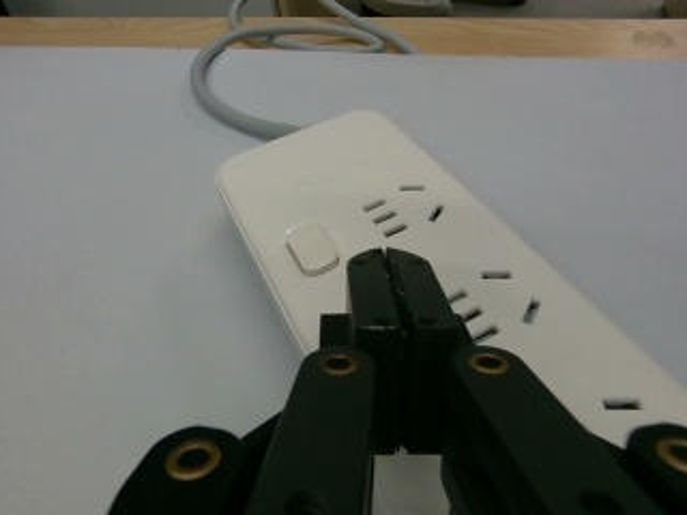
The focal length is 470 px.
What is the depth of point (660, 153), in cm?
19.2
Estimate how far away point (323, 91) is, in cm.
24.8
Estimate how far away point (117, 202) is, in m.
0.207
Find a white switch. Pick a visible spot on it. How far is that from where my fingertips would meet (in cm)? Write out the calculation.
Where the fingertips would meet: pixel (379, 284), depth ≈ 11.2 cm
White switch: pixel (312, 249), depth ≈ 13.6 cm
Ahead = object depth − fingertip depth = 13.6 − 11.2 = 2.4 cm
Right of the fingertips ≈ -1.8 cm
Down from the fingertips ≈ -0.9 cm
Straight-line distance = √(ahead² + right² + down²) = √(2.4² + (-1.8)² + (-0.9)²) = 3.1 cm
